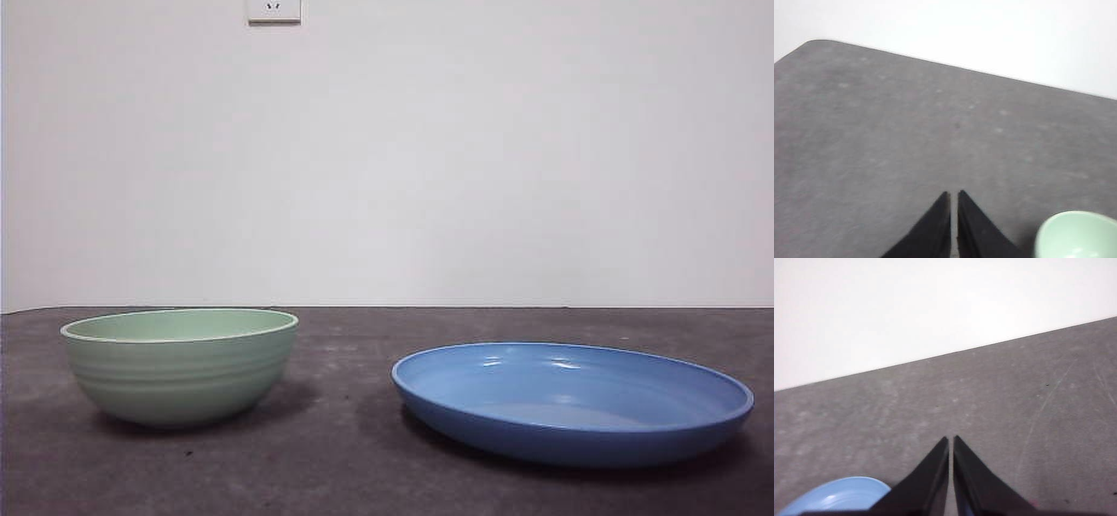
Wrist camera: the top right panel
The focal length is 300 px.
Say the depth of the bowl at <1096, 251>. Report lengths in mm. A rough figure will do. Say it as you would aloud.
three hundred seventeen millimetres
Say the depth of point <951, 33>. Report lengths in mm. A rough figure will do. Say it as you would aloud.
seven hundred two millimetres
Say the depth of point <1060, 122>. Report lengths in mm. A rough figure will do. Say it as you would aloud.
six hundred eight millimetres
